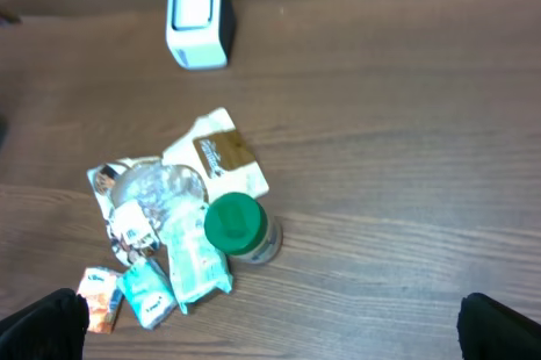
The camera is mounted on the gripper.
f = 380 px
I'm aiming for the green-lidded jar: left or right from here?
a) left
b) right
a
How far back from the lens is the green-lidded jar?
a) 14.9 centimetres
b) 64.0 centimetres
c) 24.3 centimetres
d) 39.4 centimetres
d
